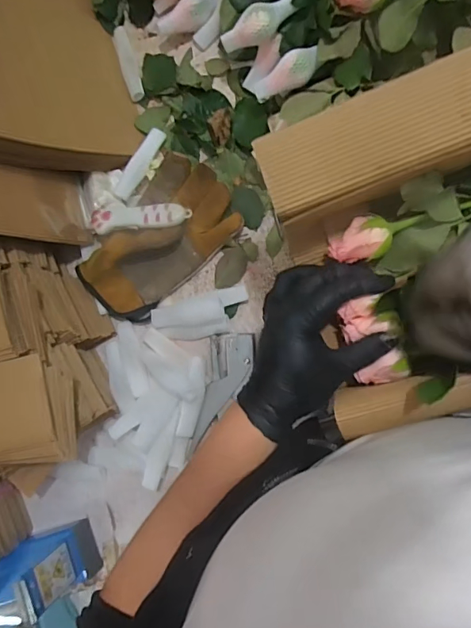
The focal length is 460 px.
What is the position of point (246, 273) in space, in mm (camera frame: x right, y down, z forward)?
(12, -45, 518)

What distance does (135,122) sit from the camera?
53.9cm

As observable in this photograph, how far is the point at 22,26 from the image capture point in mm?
487

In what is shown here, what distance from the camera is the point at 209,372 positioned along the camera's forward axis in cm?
51.6

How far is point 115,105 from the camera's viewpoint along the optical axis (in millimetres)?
527

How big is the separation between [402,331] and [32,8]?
0.522 meters

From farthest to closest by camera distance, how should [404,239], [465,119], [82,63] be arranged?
[82,63]
[404,239]
[465,119]

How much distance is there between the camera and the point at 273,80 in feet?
1.540

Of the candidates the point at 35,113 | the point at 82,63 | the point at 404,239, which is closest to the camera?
the point at 404,239

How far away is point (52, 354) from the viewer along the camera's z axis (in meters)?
0.468

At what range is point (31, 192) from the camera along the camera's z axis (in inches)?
19.91

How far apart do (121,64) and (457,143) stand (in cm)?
41.8

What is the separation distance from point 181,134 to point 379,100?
297mm

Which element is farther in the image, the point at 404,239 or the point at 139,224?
the point at 139,224

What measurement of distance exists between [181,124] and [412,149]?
319mm

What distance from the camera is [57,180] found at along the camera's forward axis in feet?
1.725

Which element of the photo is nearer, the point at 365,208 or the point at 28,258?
the point at 365,208

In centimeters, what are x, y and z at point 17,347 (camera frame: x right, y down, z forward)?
(-20.3, 3.1, 42.5)

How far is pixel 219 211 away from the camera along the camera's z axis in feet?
1.643

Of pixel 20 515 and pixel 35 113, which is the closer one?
pixel 35 113

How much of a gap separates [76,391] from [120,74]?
1.213ft

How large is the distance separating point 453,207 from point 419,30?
0.214 metres

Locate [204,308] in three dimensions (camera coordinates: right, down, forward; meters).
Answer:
(-0.033, -0.005, 0.482)
